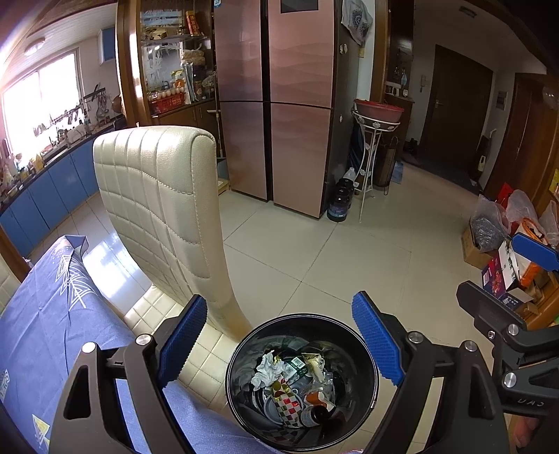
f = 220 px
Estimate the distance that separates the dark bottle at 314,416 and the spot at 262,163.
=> Just about 1.473 m.
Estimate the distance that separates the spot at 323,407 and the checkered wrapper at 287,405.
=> Just about 0.074 m.
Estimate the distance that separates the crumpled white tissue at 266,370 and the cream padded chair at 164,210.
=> Just about 0.358 m.
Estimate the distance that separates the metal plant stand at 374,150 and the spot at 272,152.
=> Just about 0.740 m.
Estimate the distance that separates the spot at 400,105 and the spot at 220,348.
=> Just about 2.960 m.
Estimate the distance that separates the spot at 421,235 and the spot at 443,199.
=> Just about 0.927 m.
